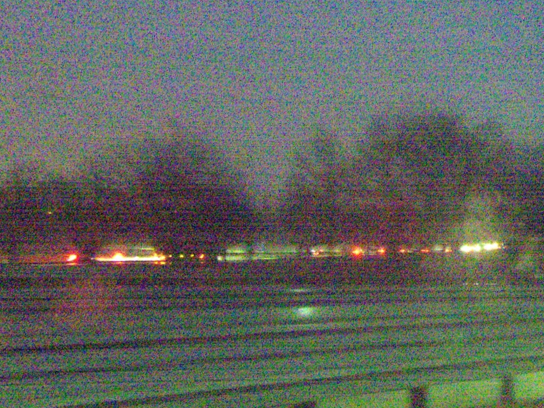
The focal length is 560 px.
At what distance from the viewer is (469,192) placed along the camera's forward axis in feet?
108

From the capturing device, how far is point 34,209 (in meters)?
57.7

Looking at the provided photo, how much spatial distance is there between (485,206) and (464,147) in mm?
4115

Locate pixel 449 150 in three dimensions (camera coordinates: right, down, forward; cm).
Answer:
(1025, -303, 3141)

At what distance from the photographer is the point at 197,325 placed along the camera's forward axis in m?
3.35

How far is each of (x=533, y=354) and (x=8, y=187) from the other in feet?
232

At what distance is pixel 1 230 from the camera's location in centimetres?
6700

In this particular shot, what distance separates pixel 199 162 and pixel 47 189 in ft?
71.1

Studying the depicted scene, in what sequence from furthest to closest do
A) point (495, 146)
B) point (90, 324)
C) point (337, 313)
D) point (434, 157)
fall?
point (495, 146) → point (434, 157) → point (337, 313) → point (90, 324)

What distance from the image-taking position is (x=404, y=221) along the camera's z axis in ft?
102

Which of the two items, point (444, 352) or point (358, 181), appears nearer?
point (444, 352)

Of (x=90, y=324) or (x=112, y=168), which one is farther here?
(x=112, y=168)

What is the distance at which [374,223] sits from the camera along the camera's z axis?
1462 inches

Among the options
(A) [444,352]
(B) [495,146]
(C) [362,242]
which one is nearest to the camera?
(A) [444,352]

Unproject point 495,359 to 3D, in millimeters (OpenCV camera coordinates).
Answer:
(1855, 1240, 4344)

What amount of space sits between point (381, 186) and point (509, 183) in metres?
14.3

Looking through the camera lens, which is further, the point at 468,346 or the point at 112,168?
the point at 112,168

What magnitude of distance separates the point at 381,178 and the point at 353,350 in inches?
1182

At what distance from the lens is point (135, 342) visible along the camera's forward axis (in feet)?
10.7

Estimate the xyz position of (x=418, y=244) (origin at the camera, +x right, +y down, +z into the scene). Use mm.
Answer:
(10010, 2608, 36809)

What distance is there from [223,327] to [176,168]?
137 ft

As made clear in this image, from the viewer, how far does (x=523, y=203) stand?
39527 mm

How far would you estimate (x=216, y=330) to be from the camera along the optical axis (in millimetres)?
3433
